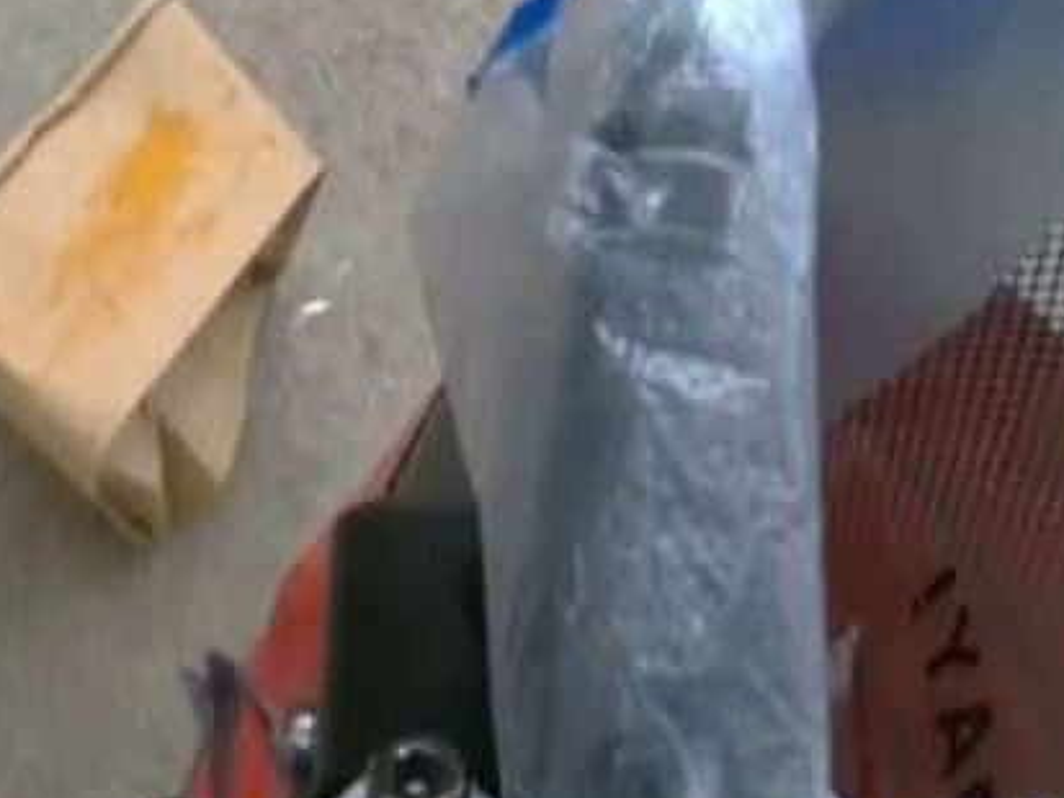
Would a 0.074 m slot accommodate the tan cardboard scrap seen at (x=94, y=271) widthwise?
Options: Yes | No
No
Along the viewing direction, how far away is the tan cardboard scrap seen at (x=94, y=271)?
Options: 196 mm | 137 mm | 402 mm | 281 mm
402 mm
